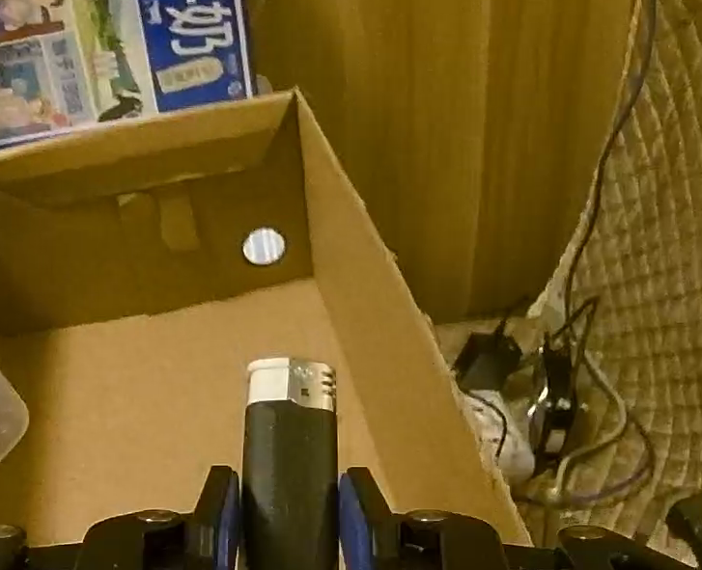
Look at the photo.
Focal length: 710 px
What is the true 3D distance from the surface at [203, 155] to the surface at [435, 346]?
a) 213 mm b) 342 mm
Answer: a)
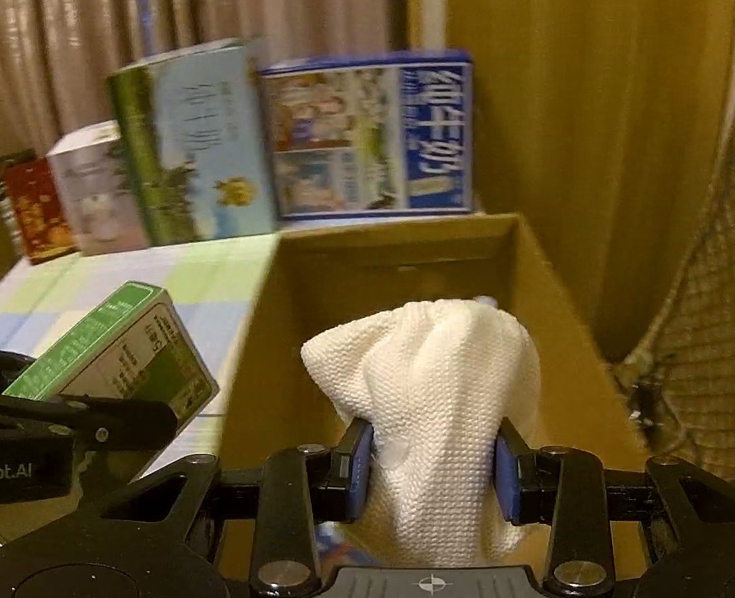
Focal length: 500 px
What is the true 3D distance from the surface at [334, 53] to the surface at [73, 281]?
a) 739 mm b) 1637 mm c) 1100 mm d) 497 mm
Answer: c)
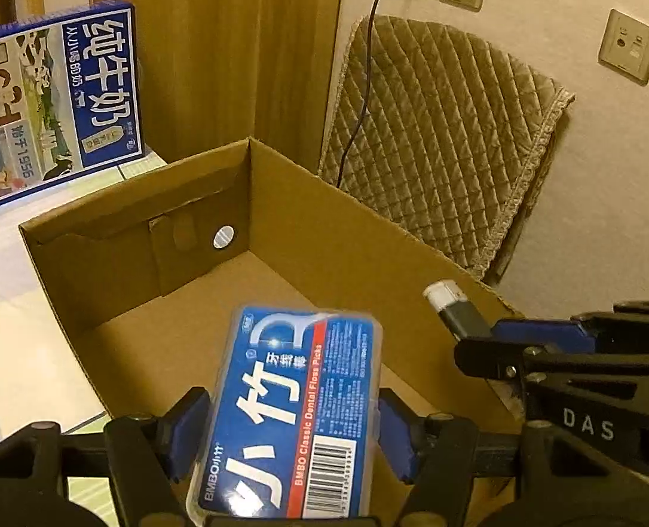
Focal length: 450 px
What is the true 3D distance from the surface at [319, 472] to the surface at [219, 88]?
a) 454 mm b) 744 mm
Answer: b)
